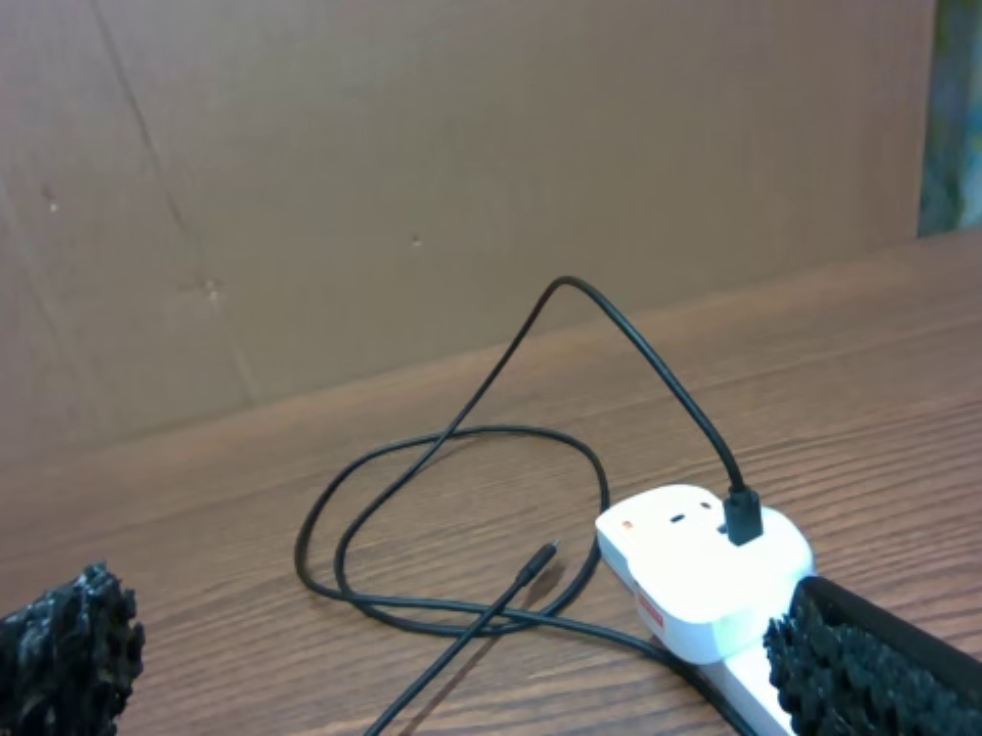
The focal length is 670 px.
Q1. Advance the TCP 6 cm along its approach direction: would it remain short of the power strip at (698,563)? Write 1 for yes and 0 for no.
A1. 1

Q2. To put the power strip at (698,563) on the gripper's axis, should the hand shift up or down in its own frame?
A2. Down

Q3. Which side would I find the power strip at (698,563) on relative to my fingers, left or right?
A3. Right!

